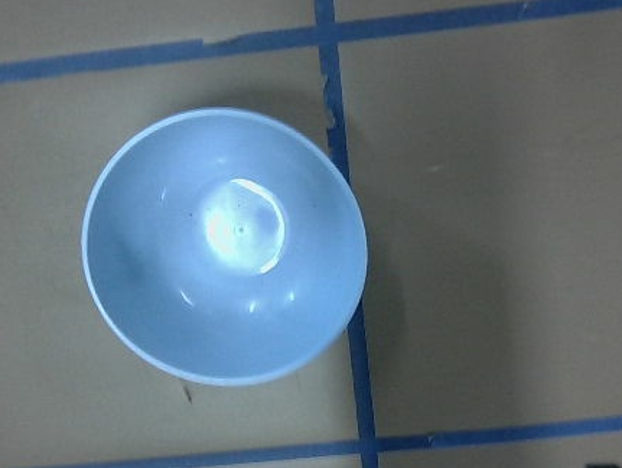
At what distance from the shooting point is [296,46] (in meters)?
0.344

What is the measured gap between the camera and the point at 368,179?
0.364 meters

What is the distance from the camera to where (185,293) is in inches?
14.71

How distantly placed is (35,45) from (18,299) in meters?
0.144

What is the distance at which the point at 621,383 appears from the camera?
1.277 feet

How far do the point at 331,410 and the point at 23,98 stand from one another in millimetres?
245

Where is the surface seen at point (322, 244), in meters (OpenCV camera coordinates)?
(0.006, 0.006, 0.359)

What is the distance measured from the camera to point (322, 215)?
35.5cm

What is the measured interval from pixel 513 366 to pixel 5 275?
0.297 m

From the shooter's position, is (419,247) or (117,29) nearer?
(117,29)

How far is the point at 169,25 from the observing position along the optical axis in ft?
1.130

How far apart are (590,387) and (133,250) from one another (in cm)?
27.2

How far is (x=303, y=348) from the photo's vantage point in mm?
344

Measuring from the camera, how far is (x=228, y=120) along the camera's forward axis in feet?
1.065

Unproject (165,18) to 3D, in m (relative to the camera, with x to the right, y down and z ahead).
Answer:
(-0.073, -0.109, 0.343)

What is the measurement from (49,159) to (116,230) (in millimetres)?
64

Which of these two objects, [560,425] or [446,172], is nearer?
[446,172]

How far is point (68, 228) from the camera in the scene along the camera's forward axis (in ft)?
1.249

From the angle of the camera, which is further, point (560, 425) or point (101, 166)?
point (560, 425)

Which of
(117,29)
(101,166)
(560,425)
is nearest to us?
(117,29)

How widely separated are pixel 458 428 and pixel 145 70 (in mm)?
271

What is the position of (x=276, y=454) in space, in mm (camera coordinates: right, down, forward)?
(-21, 135, 414)

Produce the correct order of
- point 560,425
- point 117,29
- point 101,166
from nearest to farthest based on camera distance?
point 117,29 < point 101,166 < point 560,425
